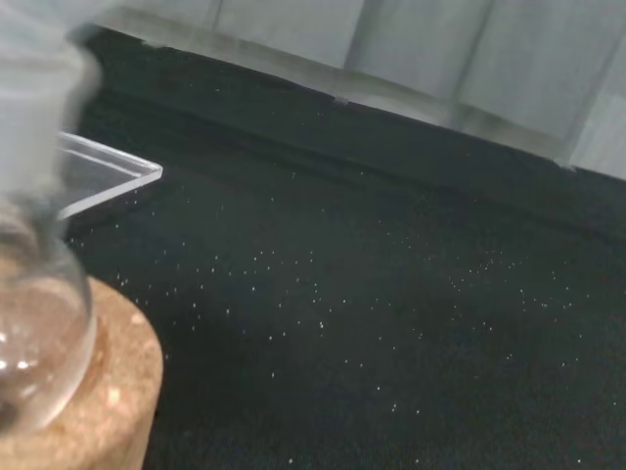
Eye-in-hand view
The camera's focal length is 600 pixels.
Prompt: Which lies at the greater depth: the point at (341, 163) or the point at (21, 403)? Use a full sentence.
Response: Between the point at (341, 163) and the point at (21, 403), the object deeper in the scene is the point at (341, 163).

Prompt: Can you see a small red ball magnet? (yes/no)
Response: No.

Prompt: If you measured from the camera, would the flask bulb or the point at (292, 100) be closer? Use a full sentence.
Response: When the flask bulb and the point at (292, 100) are compared by distance to the camera, the closer is the flask bulb.

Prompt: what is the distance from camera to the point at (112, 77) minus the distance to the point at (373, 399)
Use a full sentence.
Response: Relative to the camera, the point at (112, 77) is deeper than the point at (373, 399) by 0.326 meters.

